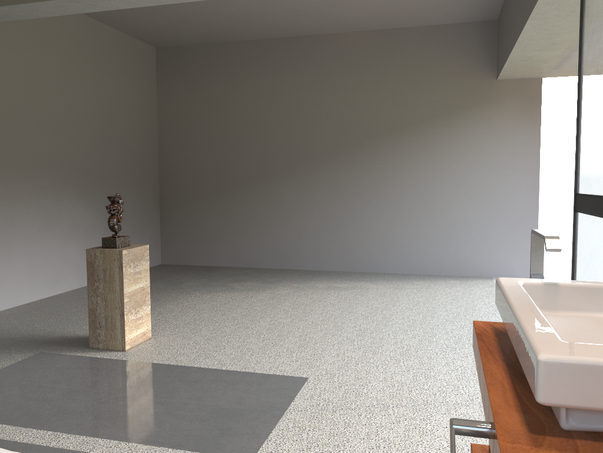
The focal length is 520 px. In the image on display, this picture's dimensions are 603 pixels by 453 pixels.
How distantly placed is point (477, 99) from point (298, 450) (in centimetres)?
505

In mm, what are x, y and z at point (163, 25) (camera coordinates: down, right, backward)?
(-2311, -1634, -6180)

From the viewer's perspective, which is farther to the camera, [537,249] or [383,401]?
[383,401]

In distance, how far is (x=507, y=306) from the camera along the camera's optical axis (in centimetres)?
129

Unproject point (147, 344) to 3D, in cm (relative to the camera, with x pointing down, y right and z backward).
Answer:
(88, -110, -373)

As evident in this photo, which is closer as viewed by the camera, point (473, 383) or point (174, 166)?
point (473, 383)

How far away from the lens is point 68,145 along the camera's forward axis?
554cm

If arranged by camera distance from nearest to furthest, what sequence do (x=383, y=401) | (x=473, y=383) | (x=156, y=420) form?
1. (x=156, y=420)
2. (x=383, y=401)
3. (x=473, y=383)

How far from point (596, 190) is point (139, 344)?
3.54 m

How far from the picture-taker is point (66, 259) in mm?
5544

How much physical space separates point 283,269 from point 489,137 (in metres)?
3.02

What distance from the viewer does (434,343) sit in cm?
371

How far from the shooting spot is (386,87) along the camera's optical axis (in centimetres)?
641

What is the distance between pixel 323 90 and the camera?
662 cm

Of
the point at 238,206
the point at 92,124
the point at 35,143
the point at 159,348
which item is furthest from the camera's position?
the point at 238,206

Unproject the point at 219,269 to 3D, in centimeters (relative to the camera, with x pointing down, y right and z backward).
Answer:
(64, -108, -690)

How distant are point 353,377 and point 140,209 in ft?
15.2

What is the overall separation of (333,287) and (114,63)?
374 centimetres

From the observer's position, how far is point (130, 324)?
142 inches

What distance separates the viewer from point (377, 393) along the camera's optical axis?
2.84 metres

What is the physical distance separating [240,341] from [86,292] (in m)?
2.51

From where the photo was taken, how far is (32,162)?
200 inches

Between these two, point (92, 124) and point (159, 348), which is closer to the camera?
point (159, 348)
